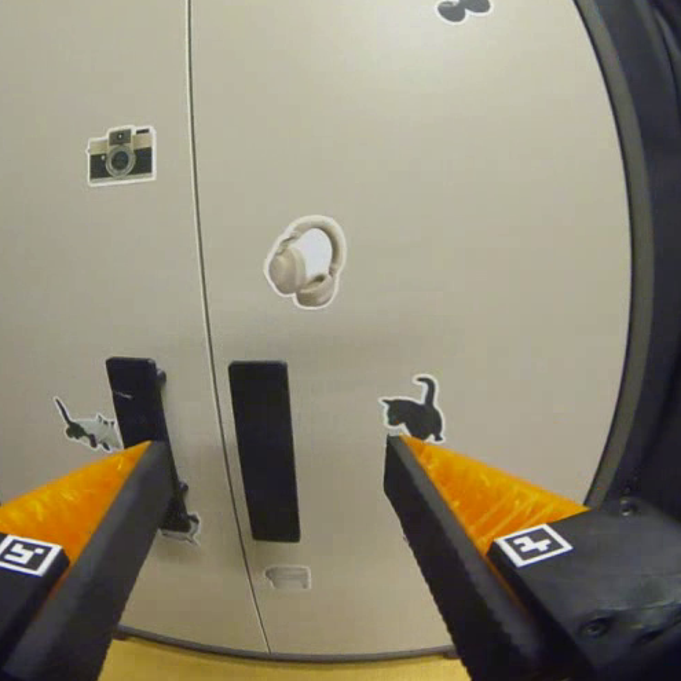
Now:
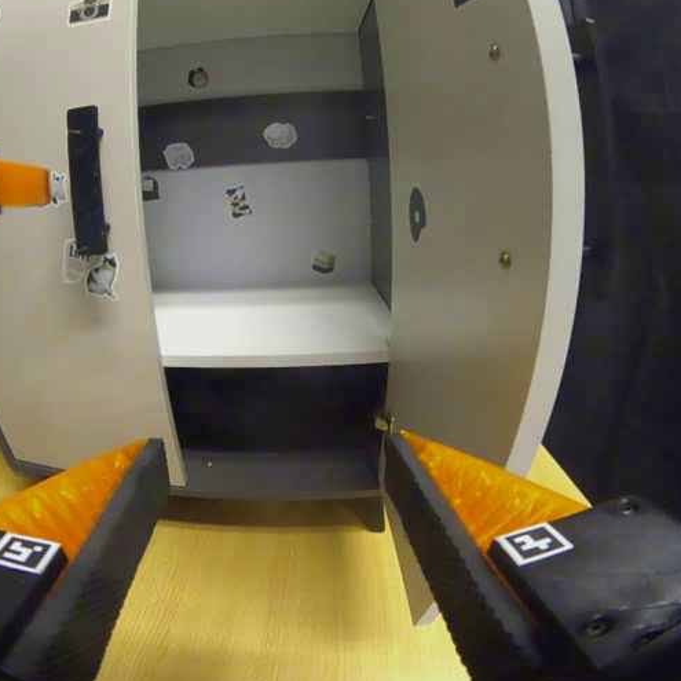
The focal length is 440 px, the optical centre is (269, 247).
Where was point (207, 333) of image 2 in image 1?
hidden
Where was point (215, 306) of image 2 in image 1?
hidden
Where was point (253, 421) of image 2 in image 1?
hidden
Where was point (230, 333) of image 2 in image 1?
hidden
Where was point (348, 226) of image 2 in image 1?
hidden
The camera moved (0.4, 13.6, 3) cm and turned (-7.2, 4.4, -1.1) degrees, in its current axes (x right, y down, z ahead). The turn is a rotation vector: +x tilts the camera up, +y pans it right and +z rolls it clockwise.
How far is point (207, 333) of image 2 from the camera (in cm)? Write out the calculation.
Match in image 1: hidden, so can't triangulate
Depth by eye ≈ 47.8 cm
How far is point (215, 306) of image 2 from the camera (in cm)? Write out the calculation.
Match in image 1: hidden, so can't triangulate
Depth by eye ≈ 57.6 cm
